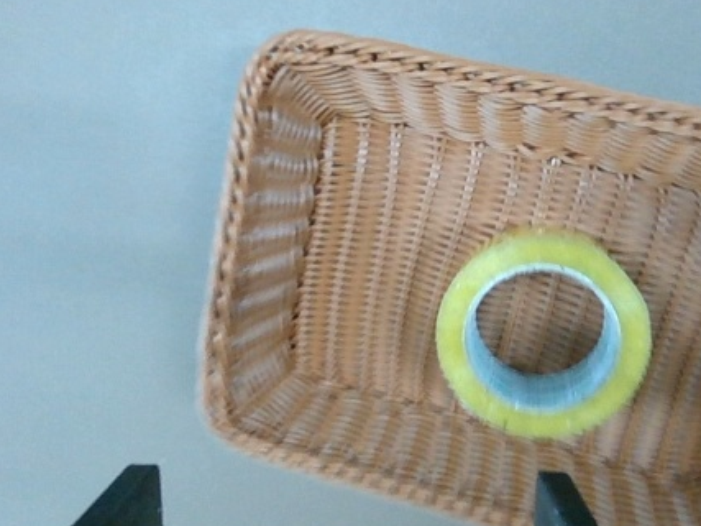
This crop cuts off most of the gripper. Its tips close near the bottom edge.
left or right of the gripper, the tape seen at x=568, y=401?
right
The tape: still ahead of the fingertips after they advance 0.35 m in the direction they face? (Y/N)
N
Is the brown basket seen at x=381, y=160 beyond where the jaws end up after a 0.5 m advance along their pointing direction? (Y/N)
N
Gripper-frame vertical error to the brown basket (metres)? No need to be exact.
up by 0.11 m
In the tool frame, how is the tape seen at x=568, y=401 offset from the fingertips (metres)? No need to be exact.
right by 0.11 m, down by 0.03 m and forward by 0.18 m
